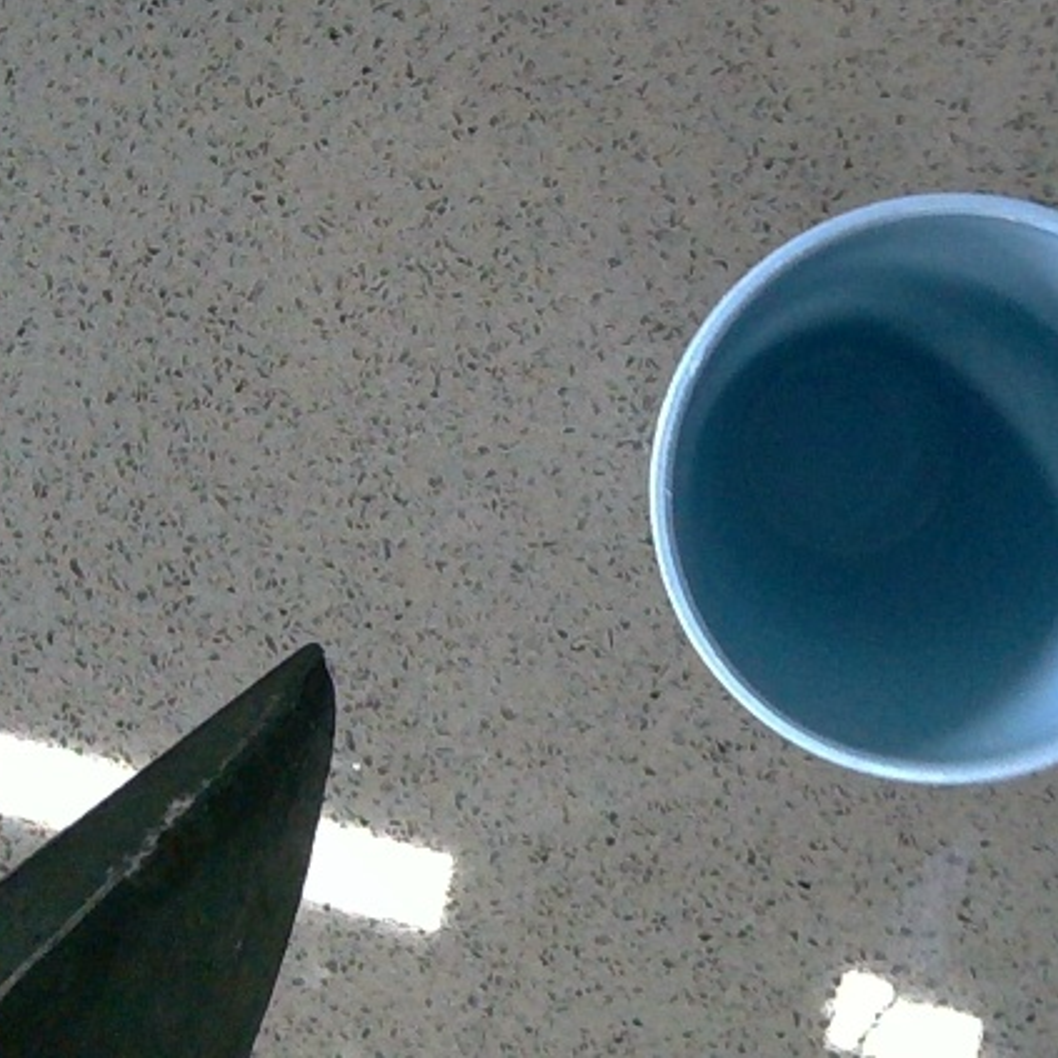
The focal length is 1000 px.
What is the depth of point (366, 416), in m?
0.238
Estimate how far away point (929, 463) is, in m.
0.229
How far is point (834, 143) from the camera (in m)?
0.229
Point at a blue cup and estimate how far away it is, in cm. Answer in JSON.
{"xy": [951, 471], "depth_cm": 22.8}
